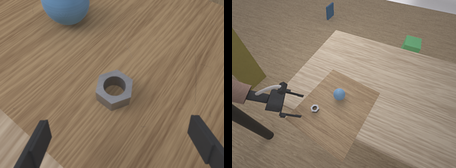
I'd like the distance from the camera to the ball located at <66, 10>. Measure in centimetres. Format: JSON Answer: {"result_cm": 22.4}
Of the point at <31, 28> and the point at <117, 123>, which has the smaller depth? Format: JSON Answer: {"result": "point at <117, 123>"}
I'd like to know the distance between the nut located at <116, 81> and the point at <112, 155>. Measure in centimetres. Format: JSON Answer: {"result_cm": 8.2}
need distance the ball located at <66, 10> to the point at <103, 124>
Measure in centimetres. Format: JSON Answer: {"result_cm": 15.2}
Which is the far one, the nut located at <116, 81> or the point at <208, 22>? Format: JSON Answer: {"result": "point at <208, 22>"}
